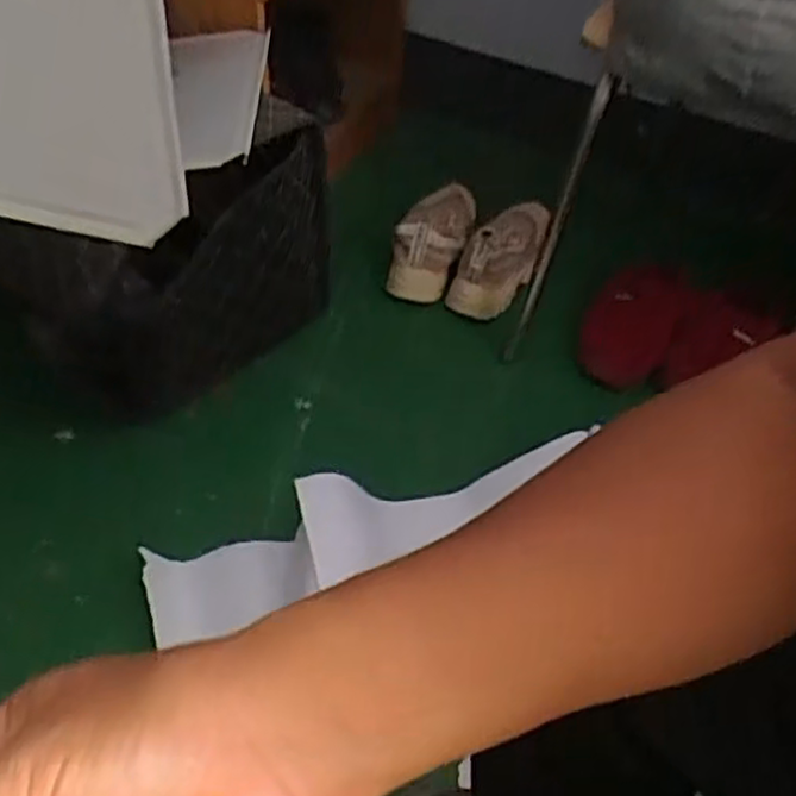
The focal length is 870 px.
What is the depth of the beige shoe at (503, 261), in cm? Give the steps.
Opposite edges: (523, 202), (476, 321)
True span across the view ≈ 19.0 cm
Apparent span = √((523 − 476)² + (321 − 202)²) = 128 px
Depth = focal length × true span / apparent span = 870 × 19.0 / 128 = 129.1 cm
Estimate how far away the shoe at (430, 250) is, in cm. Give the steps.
Opposite edges: (455, 181), (400, 300)
True span across the view ≈ 19.8 cm
Apparent span = √((455 − 400)² + (300 − 181)²) = 131 px
Depth = focal length × true span / apparent span = 870 × 19.8 / 131 = 131.5 cm
